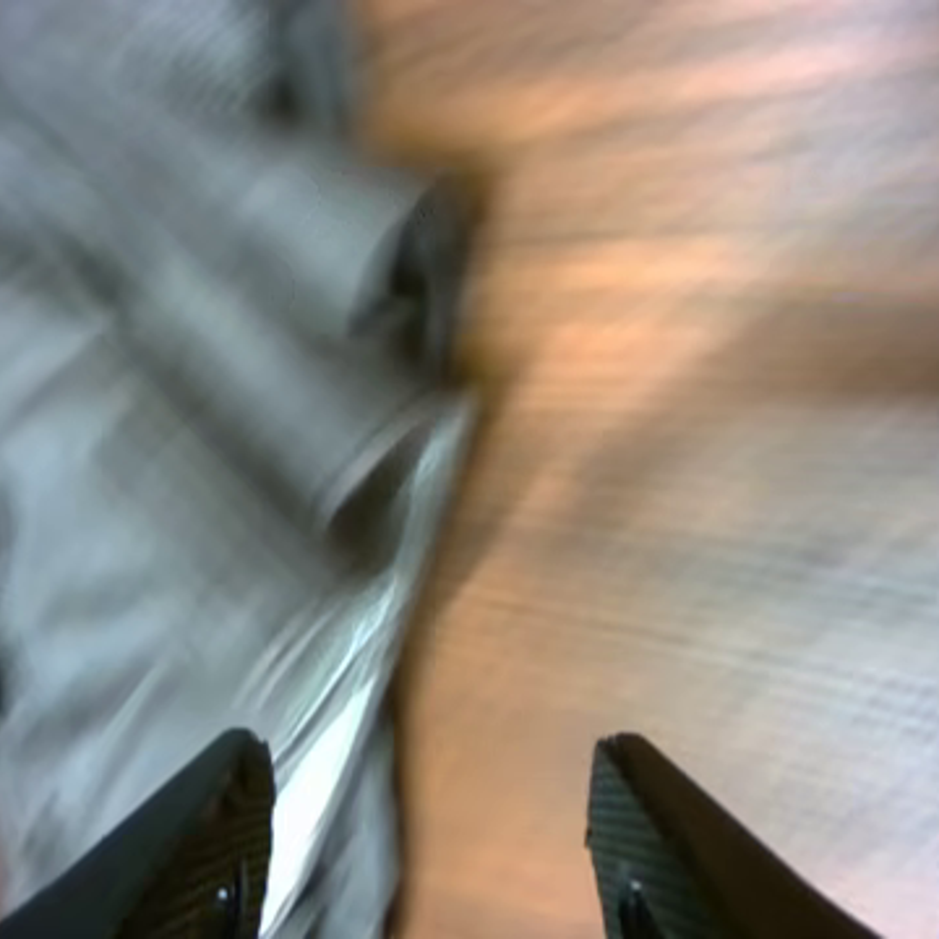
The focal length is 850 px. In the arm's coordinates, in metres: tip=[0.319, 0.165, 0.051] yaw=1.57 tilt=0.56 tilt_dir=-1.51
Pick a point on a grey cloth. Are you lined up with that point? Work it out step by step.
Grey cloth: pixel (74, 340)
Going straight down, the gripper lands at: (620, 540)
Offset right in the image ≈ -0.139 m
Offset up in the image ≈ 0.010 m
Image right, in the arm's axes = (cos(yaw), sin(yaw)) = (cos(1.57), sin(1.57)) = (0.001, 1.000)
Image up, in the arm's axes = (-sin(yaw), cos(yaw)) = (-1.000, 0.001)
Move = offset right × image right + offset up × image up = -0.139 × (0.001, 1.000) + 0.010 × (-1.000, 0.001) = (-0.010, -0.139) m
Target = tip + move = (0.319, 0.165) + (-0.010, -0.139) = (0.309, 0.026) m
Length of the move = √((-0.010)² + (-0.139)²) = 0.139 m
Lined up (within 0.02 m)? 0.139 ≥ 0.02, so no
